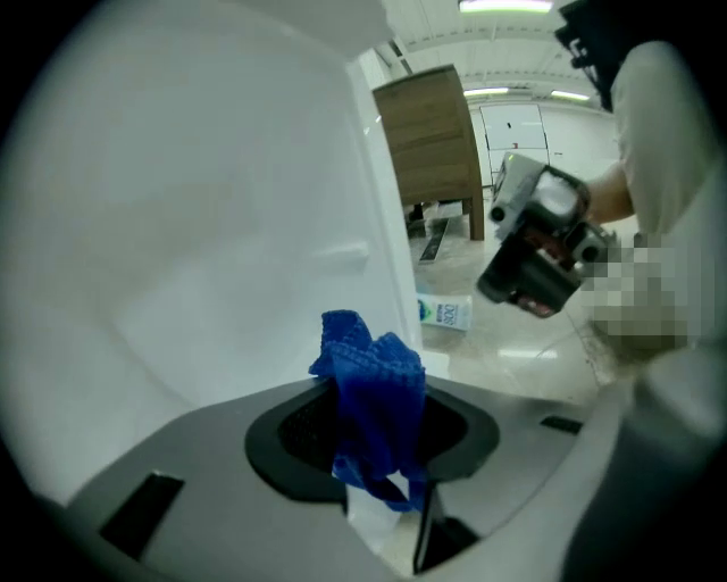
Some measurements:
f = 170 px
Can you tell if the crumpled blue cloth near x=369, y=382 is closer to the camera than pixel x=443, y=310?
Yes.

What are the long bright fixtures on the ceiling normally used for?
Lighting the room

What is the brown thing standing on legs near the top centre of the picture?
A piece of wooden furniture

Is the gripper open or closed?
The gripper is closed on something it is holding.

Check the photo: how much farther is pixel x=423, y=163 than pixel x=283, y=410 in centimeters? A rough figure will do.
53 cm.

